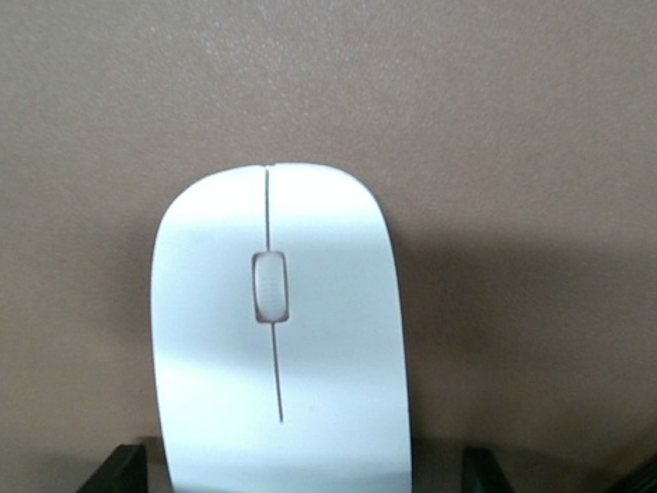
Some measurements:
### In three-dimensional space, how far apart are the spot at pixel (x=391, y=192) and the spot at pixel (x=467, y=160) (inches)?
About 0.8 in, straight-line.

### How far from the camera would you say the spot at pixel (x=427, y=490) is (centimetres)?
Approximately 15.2 cm.

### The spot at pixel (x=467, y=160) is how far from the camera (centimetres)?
About 13.6 cm from the camera.

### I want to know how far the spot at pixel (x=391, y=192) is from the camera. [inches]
It's roughly 5.5 in from the lens.

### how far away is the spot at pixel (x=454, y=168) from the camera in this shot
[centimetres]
Maybe 13.7 cm.

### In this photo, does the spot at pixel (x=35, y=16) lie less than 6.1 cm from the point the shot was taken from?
no

